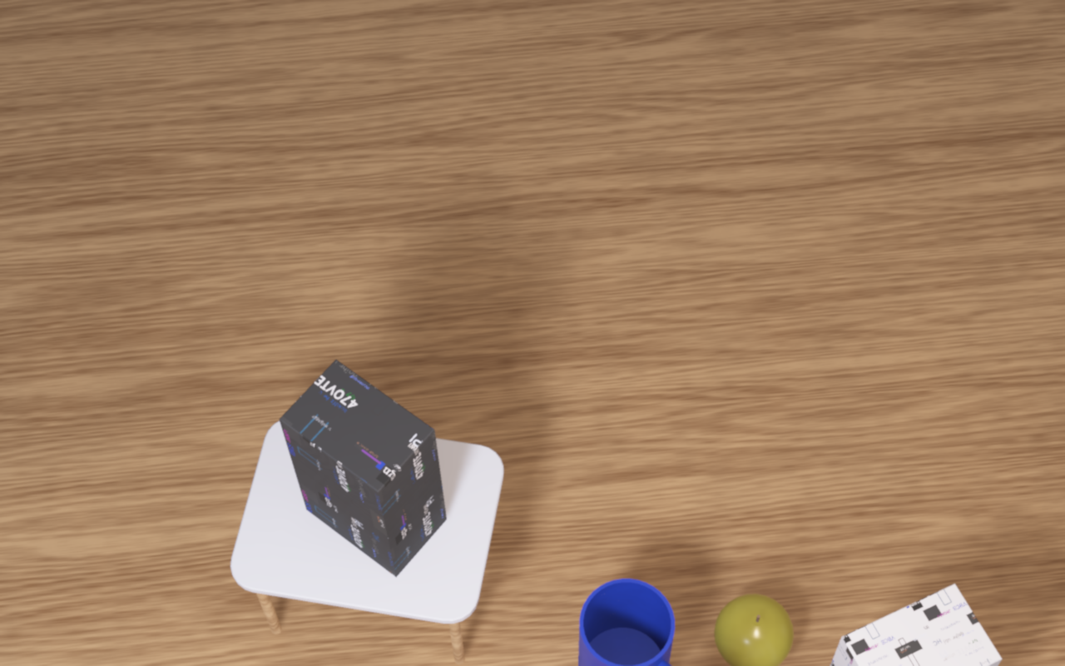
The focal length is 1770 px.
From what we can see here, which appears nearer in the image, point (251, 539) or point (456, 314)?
point (251, 539)

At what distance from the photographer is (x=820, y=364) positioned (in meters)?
1.62

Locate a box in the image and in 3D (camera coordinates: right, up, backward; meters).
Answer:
(366, 466), at (-0.117, -0.094, -1.251)

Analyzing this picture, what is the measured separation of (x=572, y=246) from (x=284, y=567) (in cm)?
46.2

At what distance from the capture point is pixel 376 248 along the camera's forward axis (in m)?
1.69

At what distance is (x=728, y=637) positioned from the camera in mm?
1440

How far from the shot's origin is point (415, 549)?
1.38m

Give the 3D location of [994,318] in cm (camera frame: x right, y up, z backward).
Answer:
(42.7, 1.3, -164.1)

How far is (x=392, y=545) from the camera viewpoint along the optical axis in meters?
1.33

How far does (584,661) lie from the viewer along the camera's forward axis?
4.636ft

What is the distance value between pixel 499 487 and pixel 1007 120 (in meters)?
0.68

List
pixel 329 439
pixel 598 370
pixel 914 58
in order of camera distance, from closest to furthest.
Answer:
pixel 329 439
pixel 598 370
pixel 914 58

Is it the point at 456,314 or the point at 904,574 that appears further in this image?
the point at 456,314

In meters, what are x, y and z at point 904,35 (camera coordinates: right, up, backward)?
(0.379, 0.303, -1.806)

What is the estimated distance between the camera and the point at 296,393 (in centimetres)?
161.2

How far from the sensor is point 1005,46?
179.8cm

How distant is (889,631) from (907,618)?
17mm

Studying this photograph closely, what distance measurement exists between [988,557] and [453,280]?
21.46 inches
